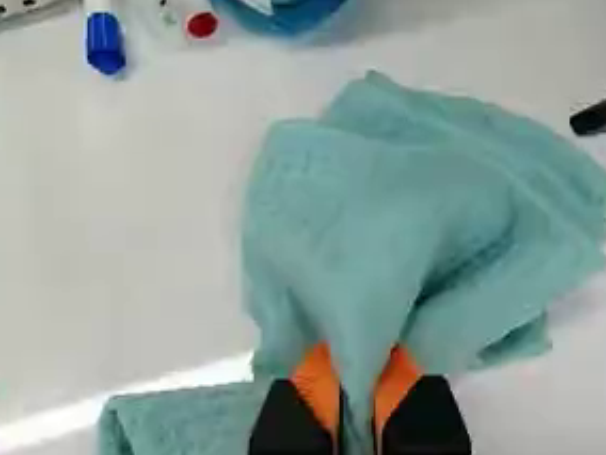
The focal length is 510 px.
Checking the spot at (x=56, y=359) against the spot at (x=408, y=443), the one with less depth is the spot at (x=408, y=443).
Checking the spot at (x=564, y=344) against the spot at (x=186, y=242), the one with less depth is the spot at (x=564, y=344).
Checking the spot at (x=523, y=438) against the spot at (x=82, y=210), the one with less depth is the spot at (x=523, y=438).
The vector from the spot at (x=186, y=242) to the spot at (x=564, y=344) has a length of 17.7 cm.
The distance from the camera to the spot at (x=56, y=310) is 24.2 cm.
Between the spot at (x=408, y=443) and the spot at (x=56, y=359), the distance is 17.8 cm.
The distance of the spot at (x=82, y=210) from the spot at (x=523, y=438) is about 22.7 cm.
